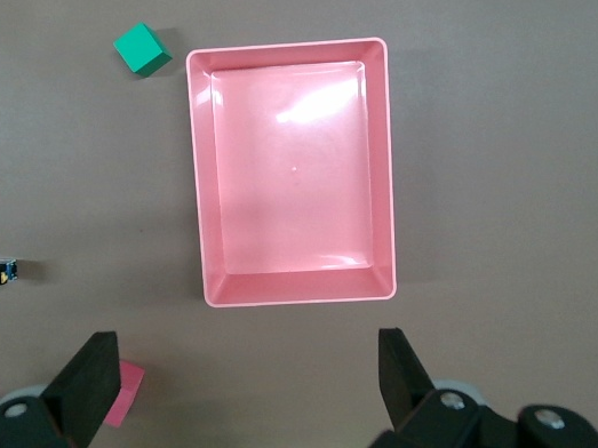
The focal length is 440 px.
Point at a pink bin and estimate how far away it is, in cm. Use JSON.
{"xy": [292, 117], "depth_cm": 63.7}
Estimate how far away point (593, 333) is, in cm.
65.1
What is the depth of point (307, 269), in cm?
65.7
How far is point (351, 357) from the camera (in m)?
0.668
